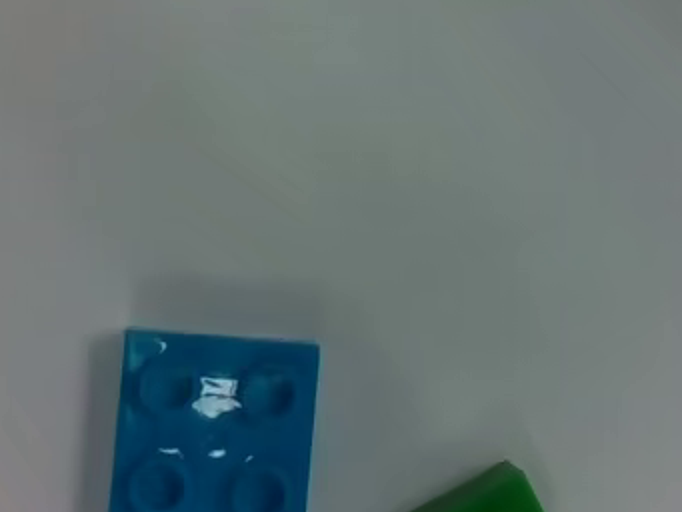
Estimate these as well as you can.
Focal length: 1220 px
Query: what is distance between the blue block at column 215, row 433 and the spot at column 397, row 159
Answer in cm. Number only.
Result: 5.4
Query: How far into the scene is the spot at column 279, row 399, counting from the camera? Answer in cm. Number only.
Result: 19.2
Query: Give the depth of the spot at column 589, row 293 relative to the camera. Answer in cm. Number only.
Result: 20.6
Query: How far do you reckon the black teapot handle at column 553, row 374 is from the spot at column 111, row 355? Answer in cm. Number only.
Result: not in frame
